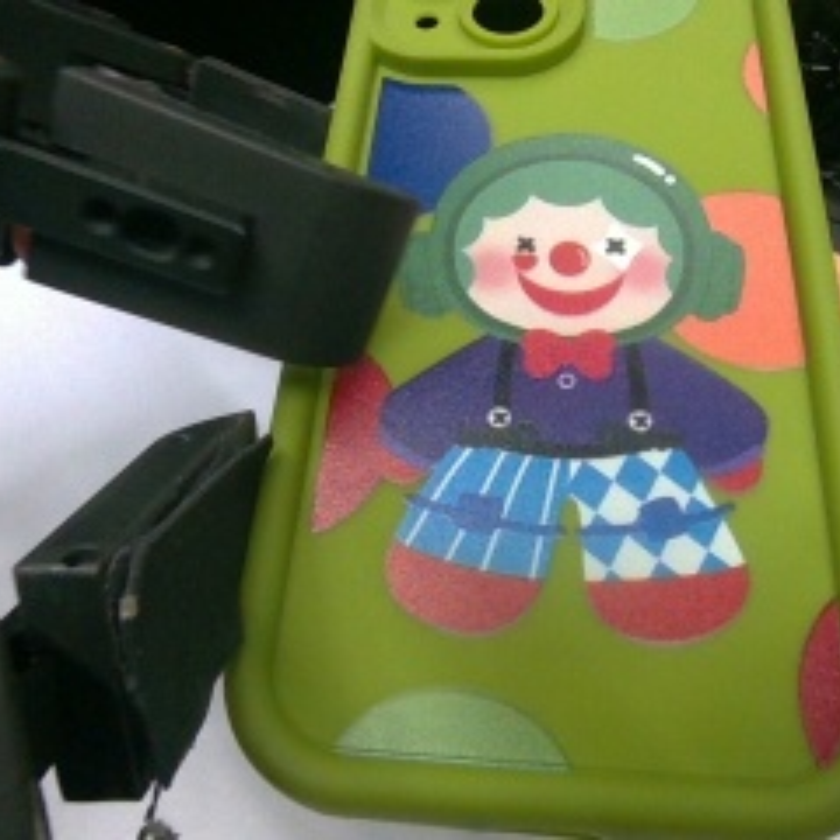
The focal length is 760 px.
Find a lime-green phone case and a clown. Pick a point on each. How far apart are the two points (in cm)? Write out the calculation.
Lime-green phone case: pixel (572, 617), depth ≈ 8.9 cm
Clown: pixel (565, 414), depth ≈ 9.9 cm
Gap in the image plane ≈ 2.4 cm
Depth gap = 9.9 - 8.9 = 1.0 cm
Distance = sqrt(gap in the image plane^2 + depth gap^2) = sqrt(2.4^2 + 1.0^2) = 2.6 cm
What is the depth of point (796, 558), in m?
0.089
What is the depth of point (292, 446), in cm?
9.6
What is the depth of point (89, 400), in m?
0.303
